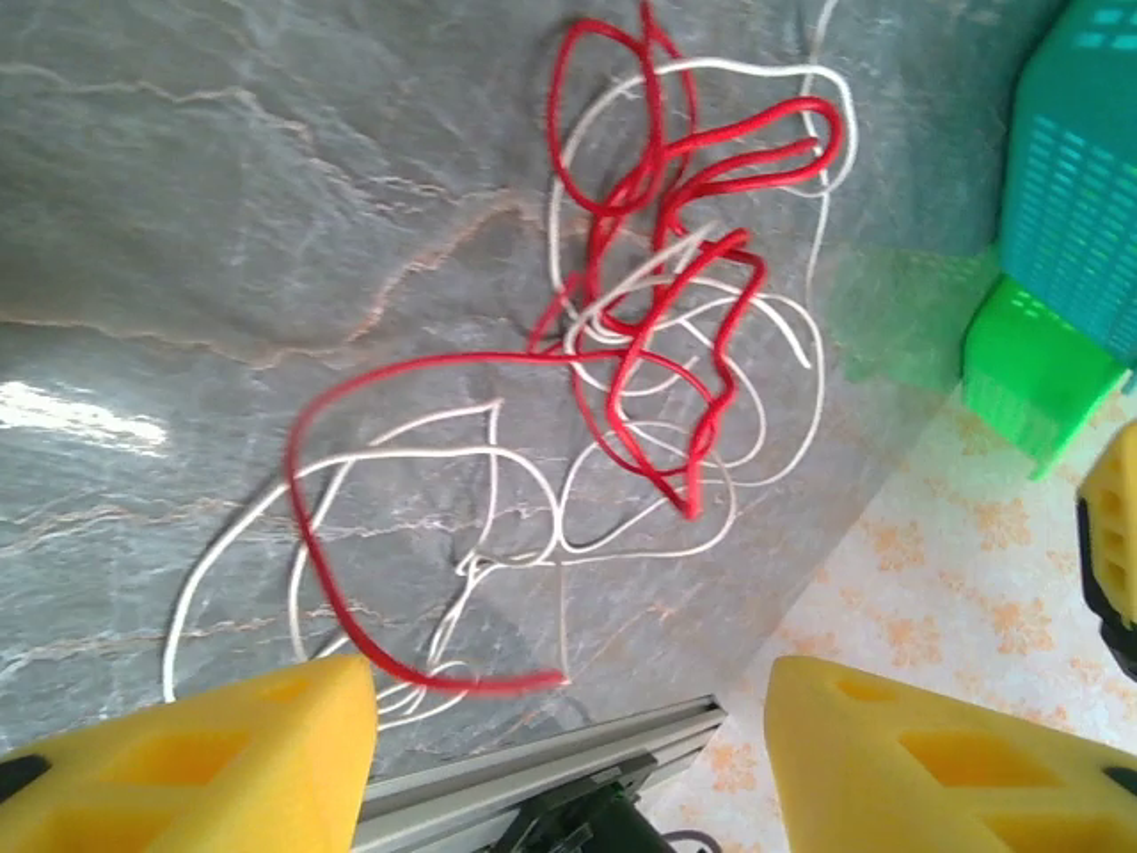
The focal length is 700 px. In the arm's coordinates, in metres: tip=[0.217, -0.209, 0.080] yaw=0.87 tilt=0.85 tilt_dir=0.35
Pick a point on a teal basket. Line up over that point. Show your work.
Teal basket: pixel (1072, 169)
Spot straight below the gripper: (298, 416)
Error right in the picture ≈ 0.337 m
Error up in the picture ≈ -0.063 m, after correcting for the viewing angle (in raw pixels, the point is above the landing spot)
Picture right, in the arm's axes = (cos(yaw), sin(yaw)) = (cos(0.87), sin(0.87)) = (0.645, 0.764)
Picture up, in the arm's axes = (-sin(yaw), cos(yaw)) = (-0.764, 0.645)
Move = error right · picture right + error up · picture up = 0.337 · (0.645, 0.764) + (-0.063) · (-0.764, 0.645) = (0.265, 0.217) m
Goal = tip + move = (0.217, -0.209) + (0.265, 0.217) = (0.482, 0.008) m
Length of the move = √(0.265² + 0.217²) = 0.343 m
Lined up already (within 0.02 m)? 0.343 ≥ 0.02, so no
